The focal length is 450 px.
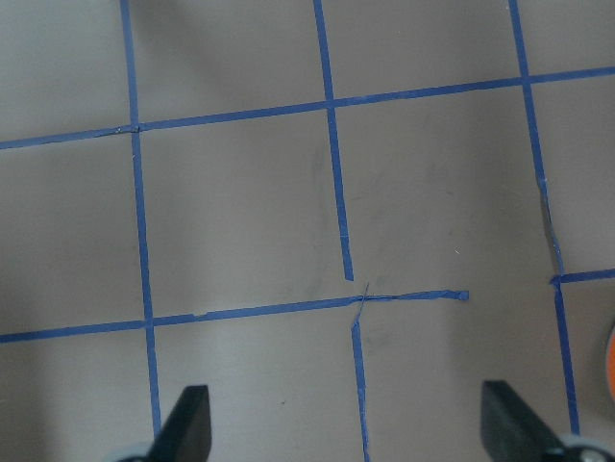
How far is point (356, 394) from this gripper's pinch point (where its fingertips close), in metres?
0.38

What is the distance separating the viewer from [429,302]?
1.705 ft

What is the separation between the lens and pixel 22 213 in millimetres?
548

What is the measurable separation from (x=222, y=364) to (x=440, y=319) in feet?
0.85

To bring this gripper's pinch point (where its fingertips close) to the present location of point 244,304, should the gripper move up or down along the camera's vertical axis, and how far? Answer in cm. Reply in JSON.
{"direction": "down", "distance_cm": 2.7}

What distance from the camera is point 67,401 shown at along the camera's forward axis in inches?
20.85

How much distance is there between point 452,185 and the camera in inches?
20.79

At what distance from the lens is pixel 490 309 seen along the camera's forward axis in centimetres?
51.6

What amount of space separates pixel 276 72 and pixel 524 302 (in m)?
0.40

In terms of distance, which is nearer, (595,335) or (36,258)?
(595,335)

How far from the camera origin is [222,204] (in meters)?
0.54

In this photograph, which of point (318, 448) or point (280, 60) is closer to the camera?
point (318, 448)

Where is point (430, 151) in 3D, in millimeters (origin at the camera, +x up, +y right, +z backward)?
(97, 146, -532)

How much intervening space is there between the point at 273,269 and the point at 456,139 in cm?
26.8

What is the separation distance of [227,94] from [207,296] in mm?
247

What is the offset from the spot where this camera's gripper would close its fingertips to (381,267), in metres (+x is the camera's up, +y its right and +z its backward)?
(0.017, 0.074, -0.365)

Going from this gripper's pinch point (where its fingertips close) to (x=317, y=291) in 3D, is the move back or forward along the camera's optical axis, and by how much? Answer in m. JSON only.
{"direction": "forward", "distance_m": 0.366}

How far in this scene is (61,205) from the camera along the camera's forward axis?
0.55m

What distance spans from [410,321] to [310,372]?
0.427 ft

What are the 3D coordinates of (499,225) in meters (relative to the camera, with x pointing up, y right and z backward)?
(0.008, 0.223, -0.523)

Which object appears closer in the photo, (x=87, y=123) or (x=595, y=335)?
(x=595, y=335)

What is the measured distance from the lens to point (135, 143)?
54.8 cm

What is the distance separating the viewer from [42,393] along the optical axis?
1.744ft

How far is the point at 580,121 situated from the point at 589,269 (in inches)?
6.84

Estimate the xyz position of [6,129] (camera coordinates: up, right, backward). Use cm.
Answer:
(12.9, -37.9, -55.6)
